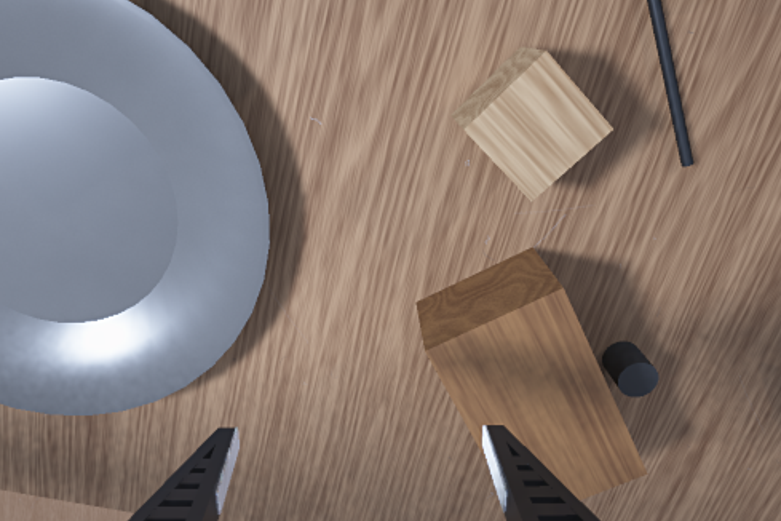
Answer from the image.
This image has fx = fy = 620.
[request] Going by the picture from the wrist, should the gripper shift up or shift down to point at the plate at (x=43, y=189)?
(A) up (B) down
[reply] A
[request] vertical distance from gripper axis to the block at (x=532, y=120) (end-effector frame)?
(A) down by 7 centimetres (B) up by 7 centimetres
[reply] B
[request] How far should the hand move laterally to line up with the plate?
(A) left by 13 centimetres (B) right by 13 centimetres
[reply] A
[request] Figure out whether the cap lies left or right of the hand.
(A) right (B) left
[reply] A
[request] Compute the up-down displacement of the spot at pixel (x=45, y=451) from the gripper's pointing axis in the end effector's frame.
(A) up by 10 centimetres (B) down by 10 centimetres
[reply] B
